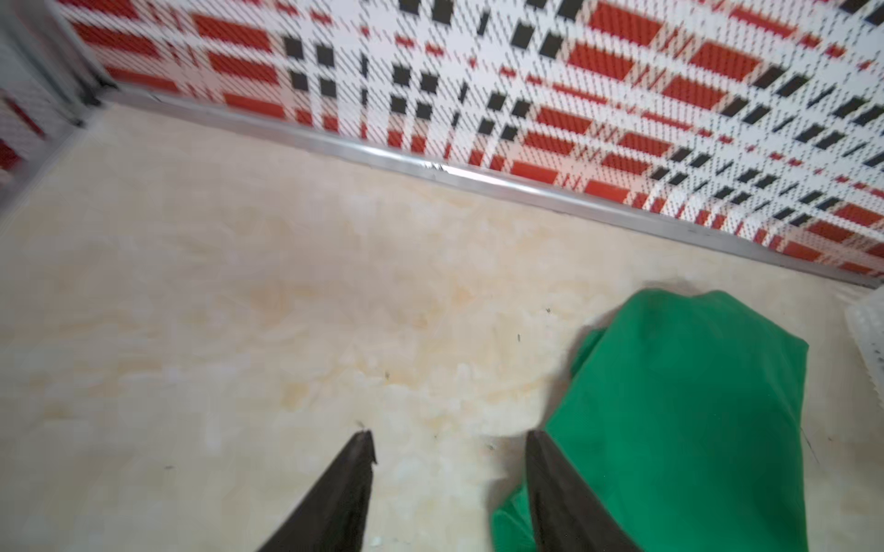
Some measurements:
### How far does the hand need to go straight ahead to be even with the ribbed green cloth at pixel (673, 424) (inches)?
5.0in

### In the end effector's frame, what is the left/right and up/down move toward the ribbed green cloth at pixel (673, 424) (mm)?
right: 202mm, down: 148mm

